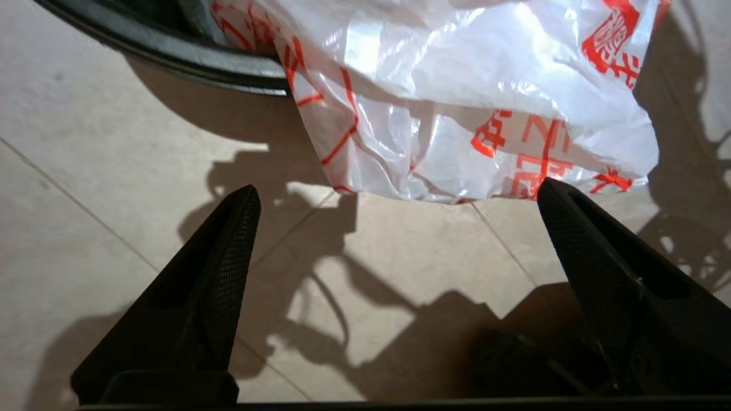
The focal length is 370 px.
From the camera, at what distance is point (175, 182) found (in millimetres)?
375

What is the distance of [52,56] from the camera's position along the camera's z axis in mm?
333

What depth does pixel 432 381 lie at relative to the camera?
1.592 feet

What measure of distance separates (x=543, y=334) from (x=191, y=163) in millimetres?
497

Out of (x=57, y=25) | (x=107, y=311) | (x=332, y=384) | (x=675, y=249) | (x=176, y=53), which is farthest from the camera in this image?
(x=675, y=249)

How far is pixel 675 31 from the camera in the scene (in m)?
0.472

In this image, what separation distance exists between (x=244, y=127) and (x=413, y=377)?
367 mm

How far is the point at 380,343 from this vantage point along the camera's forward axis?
458 millimetres

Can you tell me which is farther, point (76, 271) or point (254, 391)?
point (254, 391)

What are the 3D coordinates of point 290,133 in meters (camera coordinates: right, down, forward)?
(-0.080, -0.079, 0.391)

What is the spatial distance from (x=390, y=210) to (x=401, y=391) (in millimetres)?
241

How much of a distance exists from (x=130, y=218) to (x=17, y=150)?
0.110 m

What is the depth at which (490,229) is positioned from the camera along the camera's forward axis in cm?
46.4

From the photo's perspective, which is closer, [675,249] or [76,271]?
[76,271]

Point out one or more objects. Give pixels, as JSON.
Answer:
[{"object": "full trash bag", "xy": [485, 85]}]

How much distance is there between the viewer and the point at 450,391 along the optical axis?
495mm

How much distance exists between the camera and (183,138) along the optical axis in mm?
369

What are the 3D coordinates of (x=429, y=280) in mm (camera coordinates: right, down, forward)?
(79, 89, 458)
